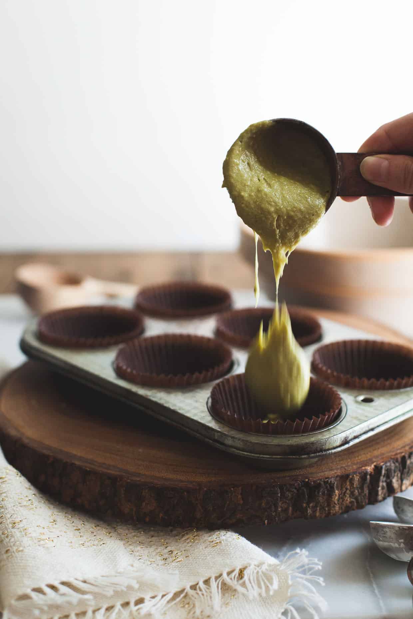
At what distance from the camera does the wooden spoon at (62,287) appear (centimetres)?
75.4 centimetres
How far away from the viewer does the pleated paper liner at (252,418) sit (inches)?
20.5 inches
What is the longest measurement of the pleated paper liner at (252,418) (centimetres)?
6.8 centimetres
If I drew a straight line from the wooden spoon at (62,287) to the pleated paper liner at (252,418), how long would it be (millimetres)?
284 millimetres
